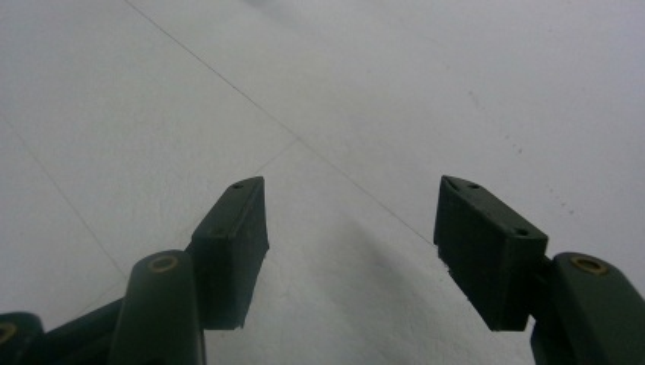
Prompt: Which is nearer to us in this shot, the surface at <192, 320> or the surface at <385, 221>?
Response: the surface at <192, 320>

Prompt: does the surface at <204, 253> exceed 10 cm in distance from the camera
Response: nope

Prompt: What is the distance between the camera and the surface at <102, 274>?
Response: 12.6 cm

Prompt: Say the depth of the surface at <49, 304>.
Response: 12.0 cm

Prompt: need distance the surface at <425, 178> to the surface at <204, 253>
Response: 11.1 cm

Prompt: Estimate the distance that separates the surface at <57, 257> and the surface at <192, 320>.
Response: 11.1 cm

